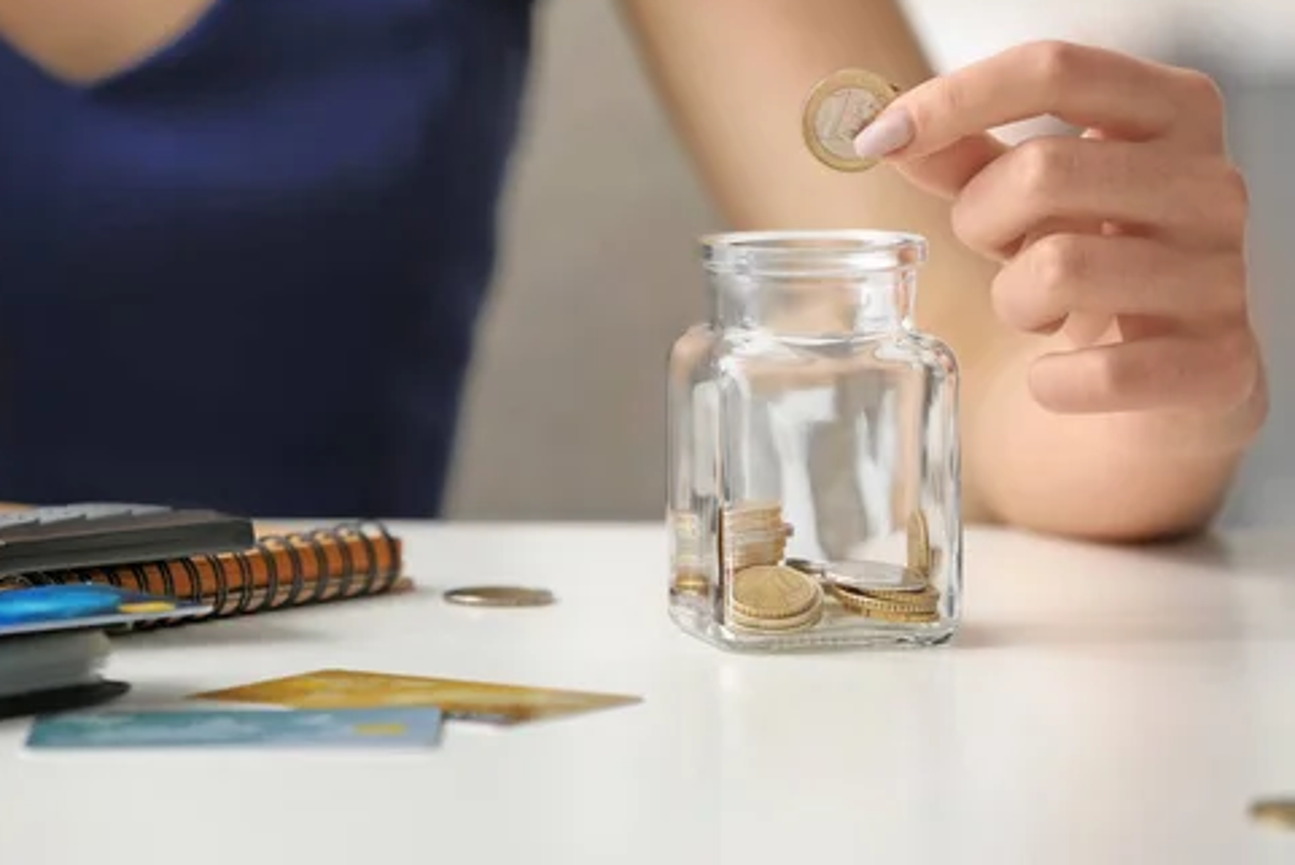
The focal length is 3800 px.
The distance between the lens and the spiral notebook located at (262, 569) is 83.2 cm.
From the glass jar located at (814, 451) to the spiral notebook located at (262, 569) it is 12.3 cm.
From the lens, the spot at pixel (1045, 68) is about 83.5 cm away.
The coin on table located at (499, 596) lies at roughly 86.5 cm from the camera.
The range from the camera to the calculator is 81.2 cm.
Taking depth into account, the coin on table located at (499, 596) and the calculator located at (55, 537) are 11.0 cm apart.
